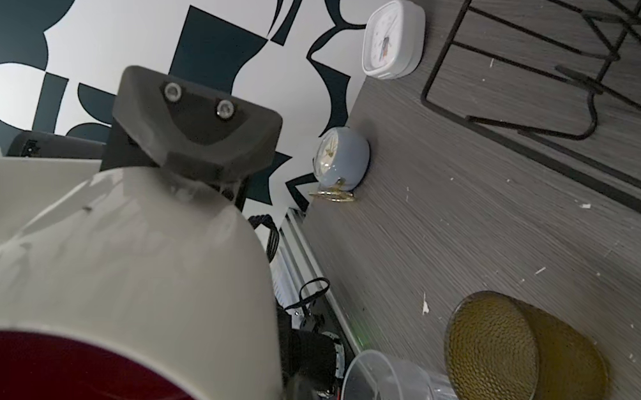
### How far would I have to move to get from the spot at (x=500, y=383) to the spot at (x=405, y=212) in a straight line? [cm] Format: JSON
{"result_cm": 25.7}

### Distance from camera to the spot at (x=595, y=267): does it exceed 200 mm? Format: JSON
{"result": true}

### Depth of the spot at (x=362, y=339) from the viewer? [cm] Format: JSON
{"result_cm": 54.7}

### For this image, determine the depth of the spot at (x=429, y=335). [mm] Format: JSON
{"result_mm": 456}

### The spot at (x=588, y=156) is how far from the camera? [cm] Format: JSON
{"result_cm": 35.5}

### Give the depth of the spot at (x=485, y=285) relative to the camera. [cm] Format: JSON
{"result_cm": 41.1}

